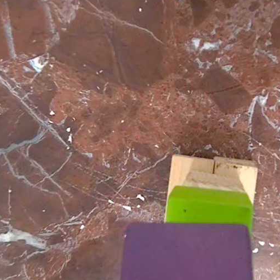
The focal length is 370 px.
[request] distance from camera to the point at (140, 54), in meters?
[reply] The depth is 0.249 meters.
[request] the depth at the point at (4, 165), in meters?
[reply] 0.270 meters.
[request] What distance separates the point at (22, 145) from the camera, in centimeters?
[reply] The point at (22, 145) sits about 26.7 centimeters away.
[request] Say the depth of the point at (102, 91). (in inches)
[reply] I'd estimate 10.0 inches.
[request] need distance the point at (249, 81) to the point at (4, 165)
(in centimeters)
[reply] Around 17.5 centimeters.
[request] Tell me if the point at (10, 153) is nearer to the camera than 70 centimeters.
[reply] yes
